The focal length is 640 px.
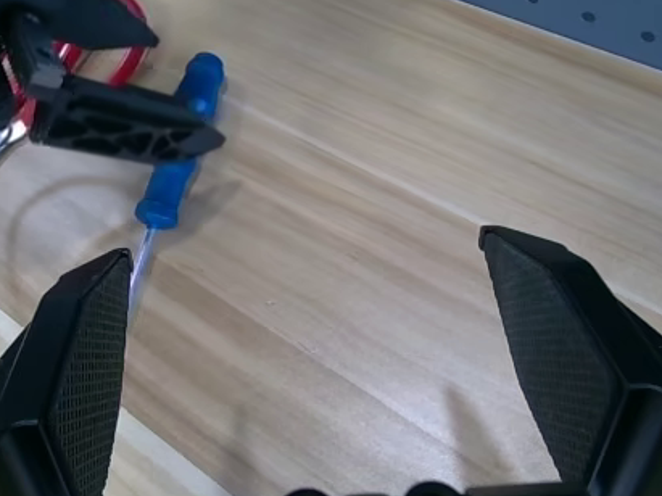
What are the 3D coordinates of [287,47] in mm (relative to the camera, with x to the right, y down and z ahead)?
(-21, -97, 301)

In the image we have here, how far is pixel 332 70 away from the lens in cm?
29.3

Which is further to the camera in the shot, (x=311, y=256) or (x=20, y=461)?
(x=311, y=256)

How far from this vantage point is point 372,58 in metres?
0.29

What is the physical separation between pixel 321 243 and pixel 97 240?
9.9cm

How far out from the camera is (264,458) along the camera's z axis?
0.24 m

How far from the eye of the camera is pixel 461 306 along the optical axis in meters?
0.25

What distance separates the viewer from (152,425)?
0.24m

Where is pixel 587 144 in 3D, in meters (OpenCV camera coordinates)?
(0.104, -0.043, 0.267)

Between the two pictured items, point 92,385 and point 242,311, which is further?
point 242,311

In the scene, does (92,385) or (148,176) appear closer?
(92,385)

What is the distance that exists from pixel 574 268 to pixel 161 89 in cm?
24.2

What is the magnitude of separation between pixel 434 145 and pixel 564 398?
0.19 metres

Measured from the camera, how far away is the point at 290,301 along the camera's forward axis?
258mm

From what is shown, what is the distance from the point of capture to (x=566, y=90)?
27.6 cm

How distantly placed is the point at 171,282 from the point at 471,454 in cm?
13.4

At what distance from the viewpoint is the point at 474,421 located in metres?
0.24

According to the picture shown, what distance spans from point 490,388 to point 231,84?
17.6cm

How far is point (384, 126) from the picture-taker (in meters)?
0.28

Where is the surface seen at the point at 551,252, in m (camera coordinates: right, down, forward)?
(0.038, 0.001, 0.113)

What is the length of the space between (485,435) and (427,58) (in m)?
0.16
